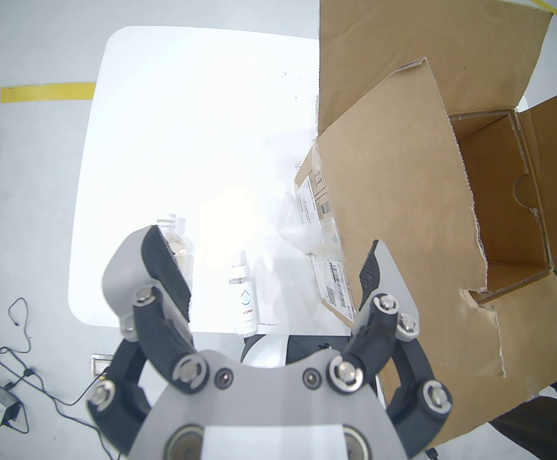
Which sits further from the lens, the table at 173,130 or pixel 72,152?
Pixel 72,152 is further.
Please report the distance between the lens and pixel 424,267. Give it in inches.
Roughly 6.2 inches from the viewpoint.
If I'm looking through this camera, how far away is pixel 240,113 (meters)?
Pixel 240,113 sits about 0.395 meters away.
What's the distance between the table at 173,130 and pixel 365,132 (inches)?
Best guess: 13.7 inches.
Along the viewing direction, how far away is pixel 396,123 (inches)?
About 6.3 inches.
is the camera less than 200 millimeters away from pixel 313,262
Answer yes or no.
no
